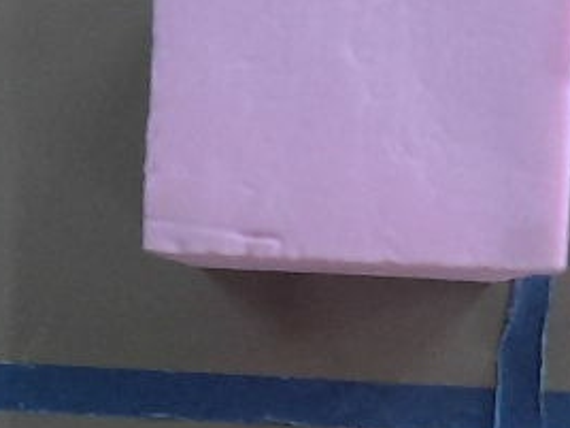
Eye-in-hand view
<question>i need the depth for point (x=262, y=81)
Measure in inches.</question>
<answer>5.6 in.</answer>
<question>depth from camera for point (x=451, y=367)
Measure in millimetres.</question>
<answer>194 mm.</answer>
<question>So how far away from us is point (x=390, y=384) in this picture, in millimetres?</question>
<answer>194 mm.</answer>
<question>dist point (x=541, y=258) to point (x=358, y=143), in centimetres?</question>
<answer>3.0 cm.</answer>
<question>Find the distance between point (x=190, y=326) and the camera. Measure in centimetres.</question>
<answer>19.7 cm.</answer>
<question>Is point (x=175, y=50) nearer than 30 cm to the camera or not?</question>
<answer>Yes.</answer>
